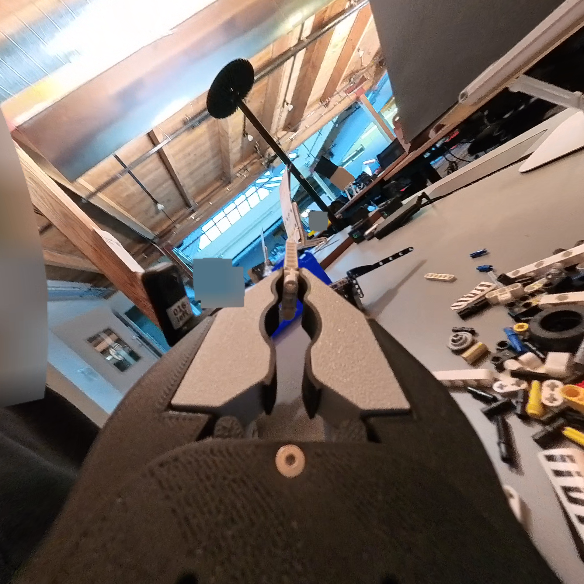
Tell which is farther away: the slim light grey toothed bar near 291,262 or the white short beam near 439,277. white short beam
Between pixel 317,499 and pixel 482,193, which is nearer the lens? pixel 317,499
Tell me how far into the scene pixel 36,35 sits, measured from the camera. Report lengths in m. Just the number. 1.410
Compare the depth of pixel 483,299 and pixel 237,76; which is closer to the camera? pixel 483,299
how far away is pixel 481,417 from the camera in this shot
Report lengths in m. Just the number. 0.141
How far back from the lens is pixel 234,26? Report lengths in m. Just the number. 2.216
What's the straight distance from pixel 317,499 over to the slim light grey toothed bar near 291,262? Report lengths in m. Just the number. 0.117
